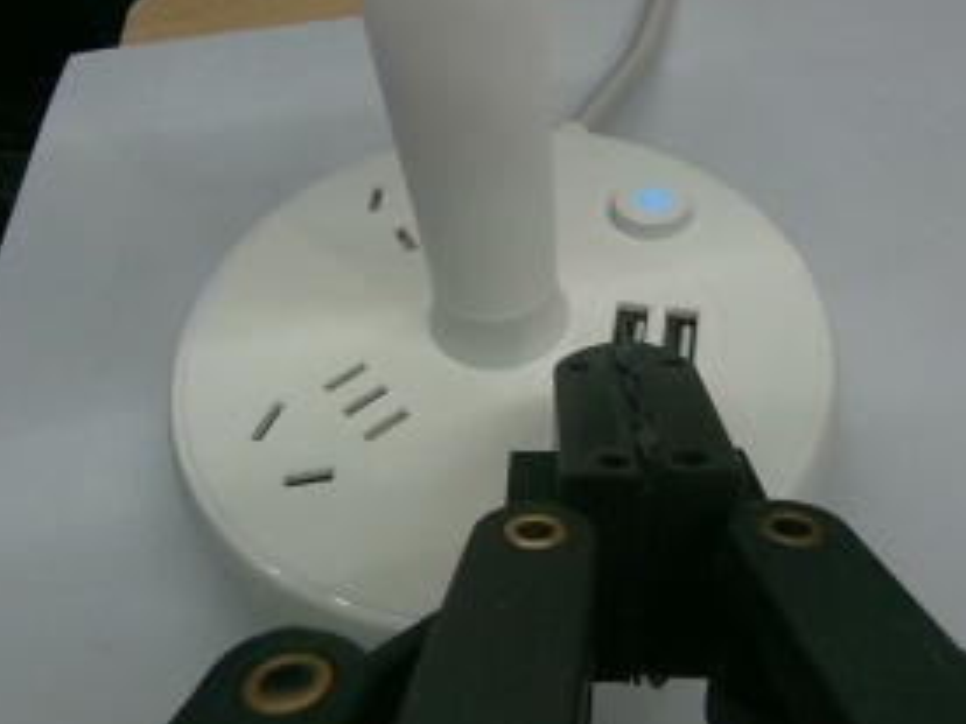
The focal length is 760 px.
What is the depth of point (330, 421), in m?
0.127
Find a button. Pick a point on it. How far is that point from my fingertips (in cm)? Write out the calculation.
Where the fingertips would meet: pixel (611, 435), depth ≈ 11.4 cm
Button: pixel (652, 204), depth ≈ 15.1 cm
Ahead = object depth - fingertip depth = 15.1 - 11.4 = 3.7 cm
Right of the fingertips ≈ 1.2 cm
Down from the fingertips ≈ -4.3 cm
Total distance = √(ahead² + right² + down²) = √(3.7² + 1.2² + (-4.3)²) = 5.8 cm
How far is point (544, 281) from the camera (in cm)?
12.5
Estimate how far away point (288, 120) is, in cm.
23.1
